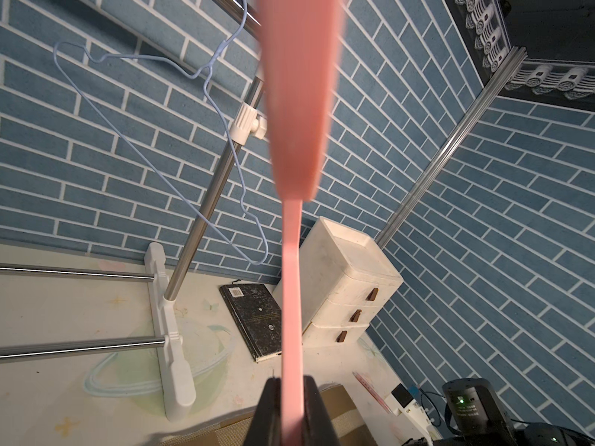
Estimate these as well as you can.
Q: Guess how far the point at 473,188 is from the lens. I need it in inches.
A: The point at 473,188 sits about 32.0 in away.
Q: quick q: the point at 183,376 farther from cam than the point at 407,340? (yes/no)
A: no
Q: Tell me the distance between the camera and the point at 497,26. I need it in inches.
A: It's roughly 28.2 in from the lens.
